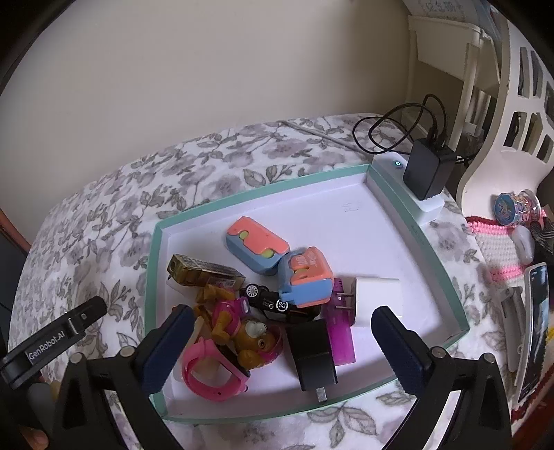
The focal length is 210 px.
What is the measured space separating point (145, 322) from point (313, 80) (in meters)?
0.51

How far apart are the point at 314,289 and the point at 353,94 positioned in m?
0.46

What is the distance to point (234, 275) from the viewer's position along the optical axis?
0.634 ft

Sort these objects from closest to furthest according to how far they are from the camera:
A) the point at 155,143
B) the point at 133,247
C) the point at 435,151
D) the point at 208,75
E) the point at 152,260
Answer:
the point at 435,151 < the point at 152,260 < the point at 133,247 < the point at 208,75 < the point at 155,143

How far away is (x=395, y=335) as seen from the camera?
7.7 centimetres

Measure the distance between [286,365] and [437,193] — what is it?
0.25m

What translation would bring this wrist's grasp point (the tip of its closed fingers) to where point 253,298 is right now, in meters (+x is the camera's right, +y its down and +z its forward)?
(-0.023, 0.007, 0.037)

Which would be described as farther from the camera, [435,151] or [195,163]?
[195,163]

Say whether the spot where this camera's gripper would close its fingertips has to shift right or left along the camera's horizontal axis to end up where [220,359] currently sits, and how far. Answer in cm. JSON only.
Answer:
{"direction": "left", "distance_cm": 4.4}

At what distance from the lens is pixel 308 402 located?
0.463 ft

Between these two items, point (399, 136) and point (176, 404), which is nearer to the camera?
point (176, 404)

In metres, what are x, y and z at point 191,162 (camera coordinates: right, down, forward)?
(-0.170, -0.155, 0.359)

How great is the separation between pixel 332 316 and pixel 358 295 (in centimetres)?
2.9

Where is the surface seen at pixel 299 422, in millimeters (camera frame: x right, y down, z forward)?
(16, 150, 132)

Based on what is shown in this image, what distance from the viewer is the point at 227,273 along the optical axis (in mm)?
184

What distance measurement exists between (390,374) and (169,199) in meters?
0.37

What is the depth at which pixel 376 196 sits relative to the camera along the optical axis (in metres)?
0.25

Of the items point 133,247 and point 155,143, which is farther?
point 155,143

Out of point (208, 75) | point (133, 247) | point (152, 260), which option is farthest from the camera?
point (208, 75)

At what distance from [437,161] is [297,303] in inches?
7.38

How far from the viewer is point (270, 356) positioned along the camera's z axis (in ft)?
0.47

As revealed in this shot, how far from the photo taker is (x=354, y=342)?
6.46 inches

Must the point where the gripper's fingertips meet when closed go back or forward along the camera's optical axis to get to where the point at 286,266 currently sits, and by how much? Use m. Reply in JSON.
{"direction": "forward", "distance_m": 0.045}

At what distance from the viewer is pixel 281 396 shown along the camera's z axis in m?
0.15

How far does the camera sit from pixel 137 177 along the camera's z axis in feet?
1.24

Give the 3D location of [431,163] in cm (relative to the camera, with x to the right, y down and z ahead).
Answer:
(15.2, -8.1, 16.6)

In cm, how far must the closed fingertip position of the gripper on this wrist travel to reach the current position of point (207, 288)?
6.2
